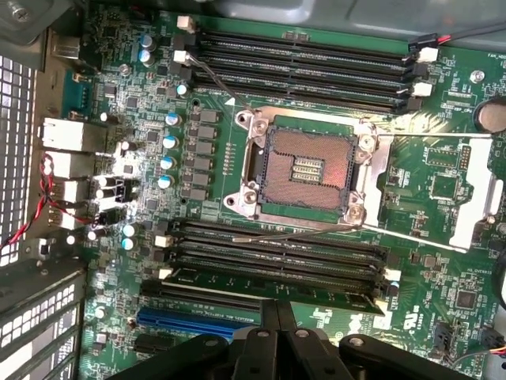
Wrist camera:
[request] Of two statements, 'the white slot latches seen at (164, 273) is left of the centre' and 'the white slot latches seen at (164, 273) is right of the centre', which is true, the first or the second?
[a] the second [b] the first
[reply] b
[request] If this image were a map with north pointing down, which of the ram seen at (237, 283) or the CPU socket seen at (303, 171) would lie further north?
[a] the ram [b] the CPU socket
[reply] a
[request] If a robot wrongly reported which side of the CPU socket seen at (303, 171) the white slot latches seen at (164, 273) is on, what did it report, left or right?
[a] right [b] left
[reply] a
